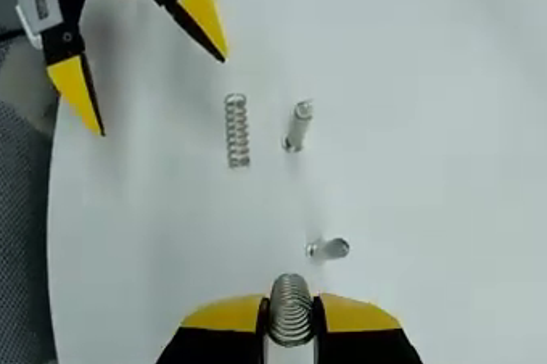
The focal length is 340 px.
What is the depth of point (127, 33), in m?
0.278
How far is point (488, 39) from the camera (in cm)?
31.6
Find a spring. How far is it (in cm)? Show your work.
Position in the image: (238, 145)
Opposite edges: (234, 93), (239, 166)
Apparent size = sqrt((239 - 234)^2 + (166 - 93)^2) = 73 px
Actual size ≈ 5.5 cm
Distance from the camera = focal length * actual size / apparent size = 340 * 5.5 / 73 = 25.6 cm
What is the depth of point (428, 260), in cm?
23.0
